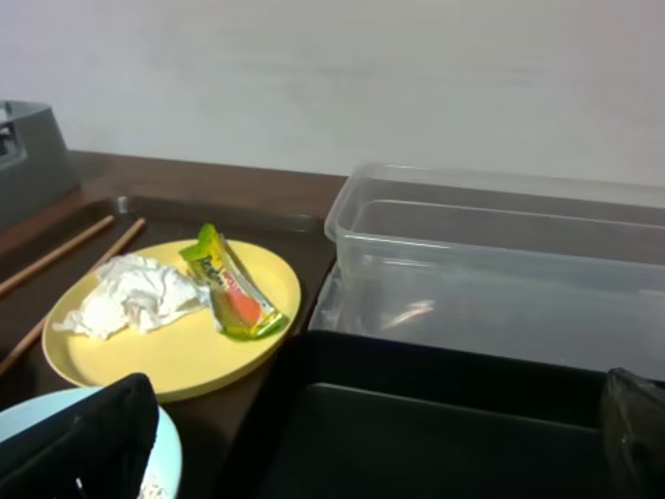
> Tell me the distance between the camera and point (588, 182).
0.367 m.
> Tell me the distance between the camera and point (27, 395).
0.311 m.
> Tell me the distance between the camera and point (31, 200).
0.559 m.
> Tell me the distance between the camera and point (38, 20).
0.637 m.
